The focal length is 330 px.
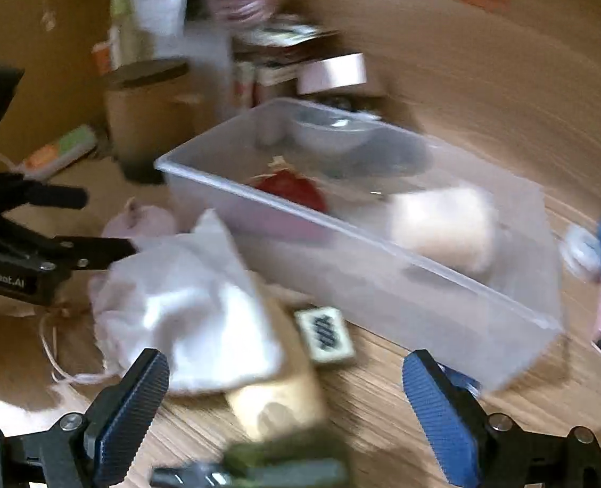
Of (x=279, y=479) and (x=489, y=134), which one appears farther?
(x=489, y=134)

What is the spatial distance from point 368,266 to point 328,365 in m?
0.068

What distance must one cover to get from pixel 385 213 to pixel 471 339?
16.6cm

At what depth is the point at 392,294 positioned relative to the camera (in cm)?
15.8

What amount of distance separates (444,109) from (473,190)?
15.5cm

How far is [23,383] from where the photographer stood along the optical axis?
14.2 centimetres

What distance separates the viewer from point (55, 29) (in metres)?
0.257

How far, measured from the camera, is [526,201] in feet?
0.743

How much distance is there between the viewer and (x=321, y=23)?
328 mm

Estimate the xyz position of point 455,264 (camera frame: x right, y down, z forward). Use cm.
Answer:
(9.6, 1.1, 18.6)

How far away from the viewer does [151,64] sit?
262 mm

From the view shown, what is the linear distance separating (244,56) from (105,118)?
0.236 meters

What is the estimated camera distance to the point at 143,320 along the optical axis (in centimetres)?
14.8

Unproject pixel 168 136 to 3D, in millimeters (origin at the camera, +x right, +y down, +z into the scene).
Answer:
(-122, -102, 279)

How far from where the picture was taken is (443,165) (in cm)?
25.5

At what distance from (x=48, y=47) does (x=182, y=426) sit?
44.4cm

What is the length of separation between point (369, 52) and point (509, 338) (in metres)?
0.324

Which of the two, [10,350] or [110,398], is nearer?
[110,398]

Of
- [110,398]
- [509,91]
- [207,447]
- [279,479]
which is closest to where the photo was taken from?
[110,398]

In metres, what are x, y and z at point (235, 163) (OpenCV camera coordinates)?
(-0.056, -0.071, 0.278)

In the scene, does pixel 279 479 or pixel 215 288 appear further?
pixel 215 288

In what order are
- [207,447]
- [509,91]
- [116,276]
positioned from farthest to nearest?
[509,91] → [116,276] → [207,447]

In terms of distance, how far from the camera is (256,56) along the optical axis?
29.0cm
